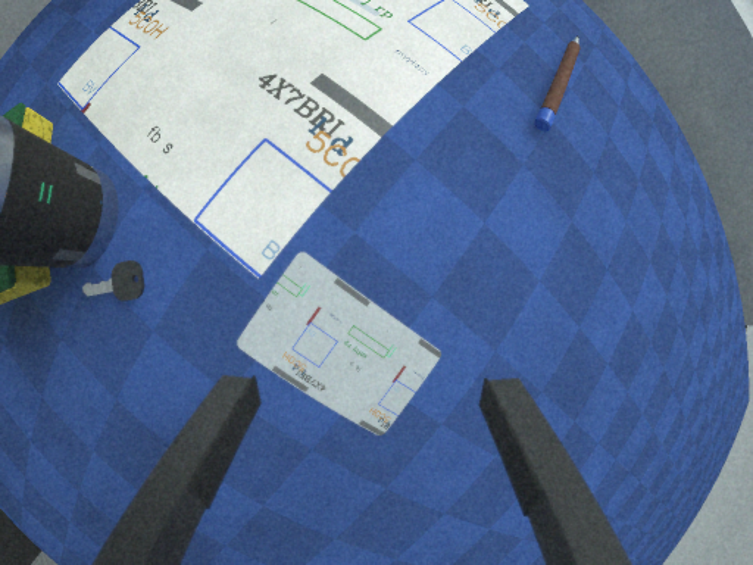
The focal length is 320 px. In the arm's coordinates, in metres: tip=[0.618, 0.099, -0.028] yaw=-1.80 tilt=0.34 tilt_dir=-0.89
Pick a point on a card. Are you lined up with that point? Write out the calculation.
Card: pixel (338, 346)
Going straight down, the gripper lands at: (344, 348)
Gap right in the image ~ -0.003 m
Gap up in the image ~ 0.000 m
Image right, in the arm's axes = (cos(yaw), sin(yaw)) = (cos(-1.80), sin(-1.80)) = (-0.227, -0.974)
Image up, in the arm's axes = (-sin(yaw), cos(yaw)) = (0.974, -0.227)
Move = gap right * image right + gap up * image up = -0.003 * (-0.227, -0.974) + 0.000 * (0.974, -0.227) = (0.001, 0.003) m
New position = tip + move = (0.618, 0.099) + (0.001, 0.003) = (0.619, 0.102) m
Length of the move = sqrt(0.001**2 + 0.003**2) = 0.003 m
Lined up (within 0.02 m)? 0.003 < 0.02, so yes
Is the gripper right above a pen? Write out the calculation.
Pen: pixel (558, 87)
Going straight down, the gripper lands at: (344, 348)
Gap right in the image ~ 0.138 m
Gap up in the image ~ 0.163 m
Image right, in the arm's axes = (cos(yaw), sin(yaw)) = (cos(-1.80), sin(-1.80)) = (-0.227, -0.974)
Image up, in the arm's axes = (-sin(yaw), cos(yaw)) = (0.974, -0.227)
Move = gap right * image right + gap up * image up = 0.138 * (-0.227, -0.974) + 0.163 * (0.974, -0.227) = (0.127, -0.171) m
New position = tip + move = (0.618, 0.099) + (0.127, -0.171) = (0.745, -0.072) m
Length of the move = sqrt(0.127**2 + (-0.171)**2) = 0.213 m
Lined up (within 0.02 m)? 0.213 >= 0.02, so no
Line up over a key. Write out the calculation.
Key: pixel (121, 281)
Going straight down, the gripper lands at: (344, 348)
Gap right in the image ~ -0.113 m
Gap up in the image ~ 0.030 m
Image right, in the arm's axes = (cos(yaw), sin(yaw)) = (cos(-1.80), sin(-1.80)) = (-0.227, -0.974)
Image up, in the arm's axes = (-sin(yaw), cos(yaw)) = (0.974, -0.227)
Move = gap right * image right + gap up * image up = -0.113 * (-0.227, -0.974) + 0.030 * (0.974, -0.227) = (0.055, 0.103) m
New position = tip + move = (0.618, 0.099) + (0.055, 0.103) = (0.673, 0.202) m
Length of the move = sqrt(0.055**2 + 0.103**2) = 0.117 m
Lined up to begin with (within 0.02 m)? 0.117 >= 0.02, so no
